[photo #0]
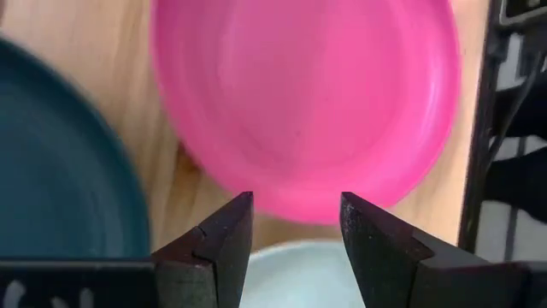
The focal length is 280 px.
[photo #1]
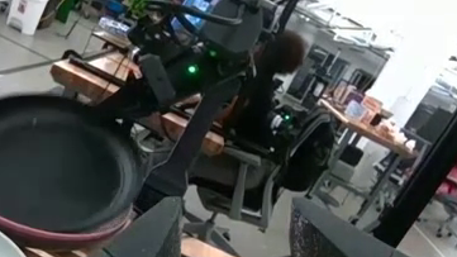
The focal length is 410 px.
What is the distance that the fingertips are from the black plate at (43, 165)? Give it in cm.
40.5 cm

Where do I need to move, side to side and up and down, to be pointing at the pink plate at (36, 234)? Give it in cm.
16.0 cm to the left, 14.3 cm down

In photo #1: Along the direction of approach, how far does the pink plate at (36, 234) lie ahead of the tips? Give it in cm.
21.6 cm

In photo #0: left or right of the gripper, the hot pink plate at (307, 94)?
right

